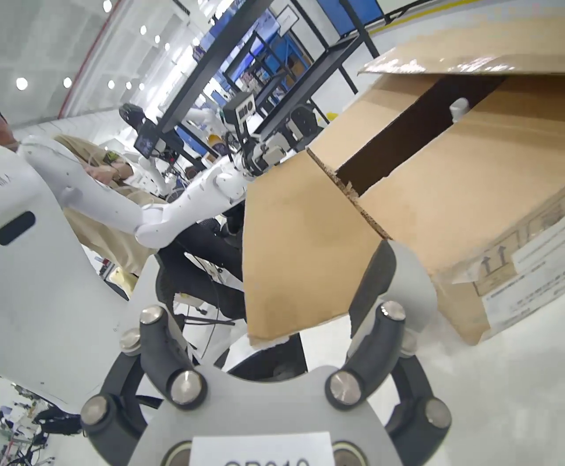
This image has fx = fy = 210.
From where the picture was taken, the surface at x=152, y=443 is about 0.05 metres away.
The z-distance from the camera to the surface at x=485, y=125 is 0.16 metres.
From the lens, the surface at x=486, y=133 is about 0.15 metres away.
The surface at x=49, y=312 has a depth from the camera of 0.30 metres.
